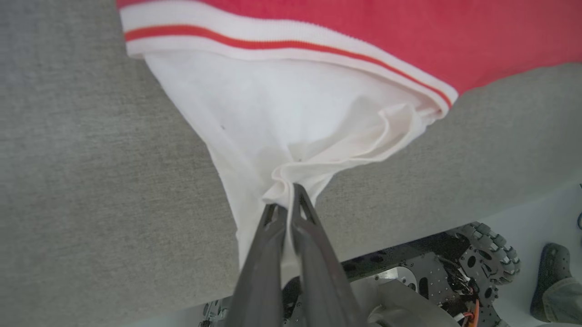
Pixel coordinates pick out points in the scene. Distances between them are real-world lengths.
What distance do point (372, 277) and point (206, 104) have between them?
42.0 cm

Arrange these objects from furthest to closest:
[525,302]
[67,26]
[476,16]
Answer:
[525,302], [476,16], [67,26]

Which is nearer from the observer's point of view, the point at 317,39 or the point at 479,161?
the point at 317,39

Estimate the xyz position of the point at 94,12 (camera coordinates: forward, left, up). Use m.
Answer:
(0.084, 0.080, 0.058)

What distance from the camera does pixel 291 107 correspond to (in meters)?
0.099

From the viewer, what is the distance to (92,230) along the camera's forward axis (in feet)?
0.331

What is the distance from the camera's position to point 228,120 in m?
0.095

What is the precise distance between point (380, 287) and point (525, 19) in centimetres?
41.6

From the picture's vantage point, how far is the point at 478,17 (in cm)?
11.4

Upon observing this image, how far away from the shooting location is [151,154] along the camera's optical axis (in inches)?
3.91

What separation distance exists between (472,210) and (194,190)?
0.206m

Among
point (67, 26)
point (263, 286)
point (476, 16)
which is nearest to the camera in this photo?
point (263, 286)

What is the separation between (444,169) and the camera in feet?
0.466

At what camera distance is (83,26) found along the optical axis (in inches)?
3.30

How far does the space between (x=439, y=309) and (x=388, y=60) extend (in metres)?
0.377

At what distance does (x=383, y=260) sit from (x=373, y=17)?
1.425 feet

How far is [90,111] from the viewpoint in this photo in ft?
0.294

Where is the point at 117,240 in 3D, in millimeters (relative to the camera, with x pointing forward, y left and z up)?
(104, 85, -40)

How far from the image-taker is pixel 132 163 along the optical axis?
0.098 metres

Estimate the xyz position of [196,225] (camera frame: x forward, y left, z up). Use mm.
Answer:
(112, 49, -35)

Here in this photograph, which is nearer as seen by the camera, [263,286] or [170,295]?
[263,286]

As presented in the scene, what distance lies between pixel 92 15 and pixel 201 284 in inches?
5.40

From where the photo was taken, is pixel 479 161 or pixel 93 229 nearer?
pixel 93 229
